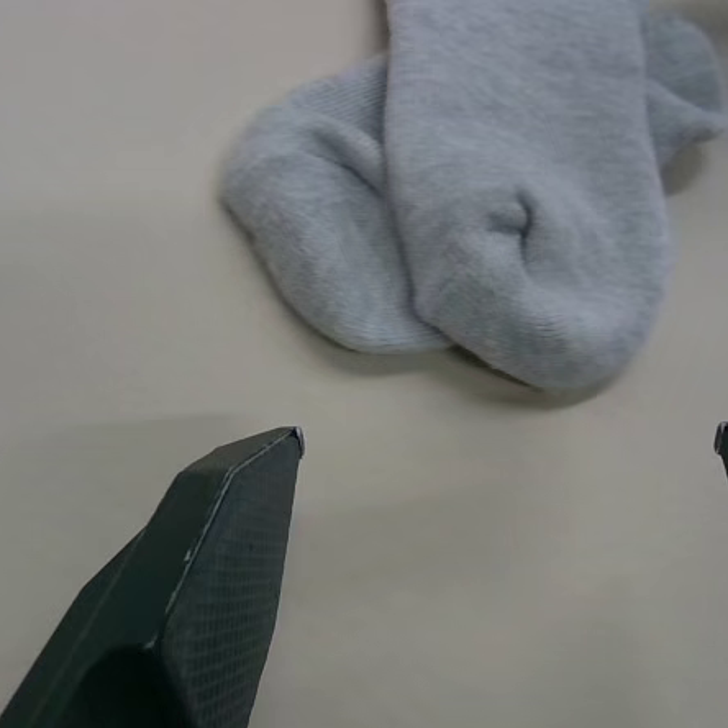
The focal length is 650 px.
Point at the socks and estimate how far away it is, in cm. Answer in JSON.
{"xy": [489, 197], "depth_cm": 15.0}
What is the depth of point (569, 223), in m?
0.155
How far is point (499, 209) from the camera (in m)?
0.149
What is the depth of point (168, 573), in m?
0.061
